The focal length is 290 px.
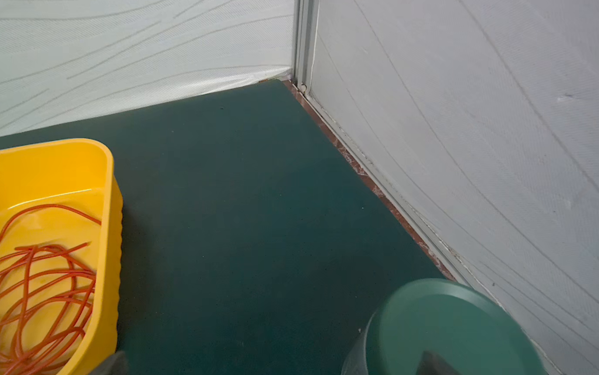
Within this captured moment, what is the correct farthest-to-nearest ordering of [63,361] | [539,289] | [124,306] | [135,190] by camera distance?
[135,190] > [539,289] > [124,306] > [63,361]

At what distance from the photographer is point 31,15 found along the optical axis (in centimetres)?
35.0

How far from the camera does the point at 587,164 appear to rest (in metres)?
0.24

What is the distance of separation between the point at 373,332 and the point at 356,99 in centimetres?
37.3

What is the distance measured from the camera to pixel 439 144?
13.96 inches

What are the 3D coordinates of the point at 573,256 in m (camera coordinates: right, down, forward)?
(0.226, 0.055, 0.264)

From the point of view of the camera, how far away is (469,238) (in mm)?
351

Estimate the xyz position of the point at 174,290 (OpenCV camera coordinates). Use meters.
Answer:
(-0.119, 0.092, 0.266)

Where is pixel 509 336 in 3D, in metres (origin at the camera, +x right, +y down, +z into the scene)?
(0.104, 0.070, 0.155)

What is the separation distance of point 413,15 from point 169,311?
379 millimetres

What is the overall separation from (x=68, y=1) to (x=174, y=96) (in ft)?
0.58

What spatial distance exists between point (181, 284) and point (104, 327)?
7.9cm

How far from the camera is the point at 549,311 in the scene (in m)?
0.29

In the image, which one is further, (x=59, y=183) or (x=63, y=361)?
(x=59, y=183)

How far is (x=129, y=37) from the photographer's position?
0.42 metres

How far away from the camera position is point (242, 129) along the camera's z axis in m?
0.43

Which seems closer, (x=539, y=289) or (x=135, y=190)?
(x=539, y=289)

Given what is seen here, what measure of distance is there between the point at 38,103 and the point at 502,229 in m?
0.62

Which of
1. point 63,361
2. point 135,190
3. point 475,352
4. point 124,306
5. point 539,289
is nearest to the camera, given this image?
point 475,352

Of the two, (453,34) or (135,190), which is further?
(135,190)

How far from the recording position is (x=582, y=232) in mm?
255

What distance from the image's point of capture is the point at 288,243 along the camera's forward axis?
0.31 metres
